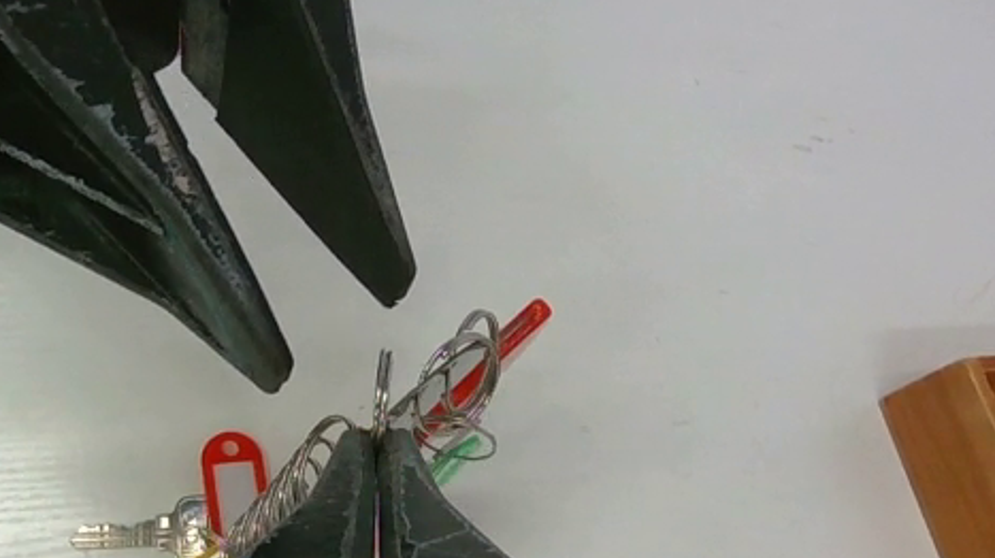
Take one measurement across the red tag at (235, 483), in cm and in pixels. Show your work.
Physical span ≈ 2.9 cm
Opposite edges: (228, 433), (240, 513)
Span in the image = √((240 − 228)² + (513 − 433)²) = 81 px
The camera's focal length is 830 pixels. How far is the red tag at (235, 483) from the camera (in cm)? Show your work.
Depth = focal length × physical span / span in the image = 830 × 2.9 / 81 = 29.7 cm
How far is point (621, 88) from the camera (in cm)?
41.7
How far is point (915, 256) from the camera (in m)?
0.413
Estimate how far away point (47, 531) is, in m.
0.273
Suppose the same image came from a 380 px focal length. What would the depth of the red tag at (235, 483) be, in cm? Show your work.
Depth = focal length × physical span / span in the image = 380 × 2.9 / 81 = 13.6 cm
